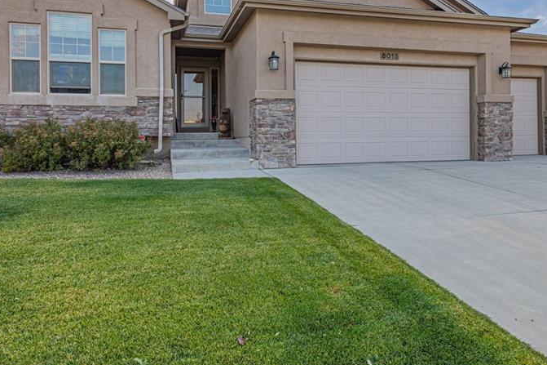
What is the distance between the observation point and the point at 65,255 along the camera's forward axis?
141 inches

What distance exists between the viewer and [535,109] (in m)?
13.1

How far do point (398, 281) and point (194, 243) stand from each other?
1967 mm

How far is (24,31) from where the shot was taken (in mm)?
9645

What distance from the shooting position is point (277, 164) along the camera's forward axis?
9.32 meters

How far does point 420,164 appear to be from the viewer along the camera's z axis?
9.86m

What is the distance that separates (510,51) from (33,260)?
13.8 meters

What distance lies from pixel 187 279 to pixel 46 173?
6901mm

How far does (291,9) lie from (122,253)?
7436 millimetres

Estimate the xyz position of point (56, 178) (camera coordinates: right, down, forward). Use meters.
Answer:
(-4.36, -0.09, 7.69)

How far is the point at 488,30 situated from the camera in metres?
10.5

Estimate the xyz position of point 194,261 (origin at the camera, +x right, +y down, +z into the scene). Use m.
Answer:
(-0.71, 0.70, 3.48)

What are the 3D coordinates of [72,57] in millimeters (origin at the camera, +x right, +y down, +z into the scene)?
(-5304, -3306, 9926)

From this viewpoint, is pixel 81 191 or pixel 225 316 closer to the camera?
pixel 225 316

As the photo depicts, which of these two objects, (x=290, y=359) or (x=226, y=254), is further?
(x=226, y=254)

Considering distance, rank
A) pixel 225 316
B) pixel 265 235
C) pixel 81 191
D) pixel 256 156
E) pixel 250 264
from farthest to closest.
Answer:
pixel 256 156 > pixel 81 191 > pixel 265 235 > pixel 250 264 > pixel 225 316

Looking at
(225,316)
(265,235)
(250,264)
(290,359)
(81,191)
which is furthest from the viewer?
(81,191)

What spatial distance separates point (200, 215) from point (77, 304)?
229 cm

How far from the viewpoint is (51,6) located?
9.66 metres

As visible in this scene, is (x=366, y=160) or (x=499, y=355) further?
(x=366, y=160)

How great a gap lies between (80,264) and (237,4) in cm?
790

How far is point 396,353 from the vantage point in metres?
2.24

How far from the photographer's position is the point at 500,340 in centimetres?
236
